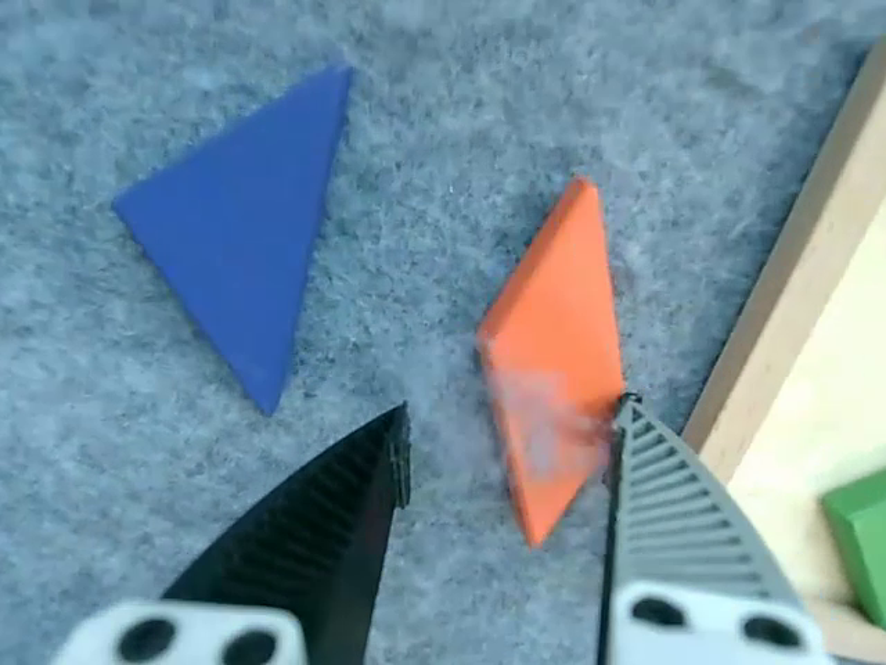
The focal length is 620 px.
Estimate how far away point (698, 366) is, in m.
0.123
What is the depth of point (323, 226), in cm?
11.2
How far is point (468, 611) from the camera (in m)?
0.142
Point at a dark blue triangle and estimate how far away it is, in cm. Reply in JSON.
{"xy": [242, 223], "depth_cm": 10.3}
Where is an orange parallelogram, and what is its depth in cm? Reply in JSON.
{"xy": [554, 348], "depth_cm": 11.2}
